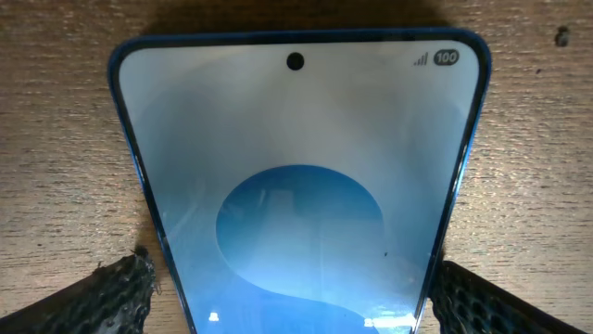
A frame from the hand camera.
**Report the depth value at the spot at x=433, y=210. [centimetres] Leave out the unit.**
7.7

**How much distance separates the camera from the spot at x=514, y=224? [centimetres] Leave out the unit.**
8.7

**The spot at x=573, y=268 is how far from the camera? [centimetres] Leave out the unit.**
9.7

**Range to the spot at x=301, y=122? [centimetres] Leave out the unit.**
6.4

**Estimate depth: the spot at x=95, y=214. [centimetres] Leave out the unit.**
8.5

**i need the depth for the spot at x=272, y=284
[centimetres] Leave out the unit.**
8.7

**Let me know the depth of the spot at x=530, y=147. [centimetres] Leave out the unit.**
7.5

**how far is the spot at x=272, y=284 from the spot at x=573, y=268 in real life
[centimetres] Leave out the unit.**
9.7

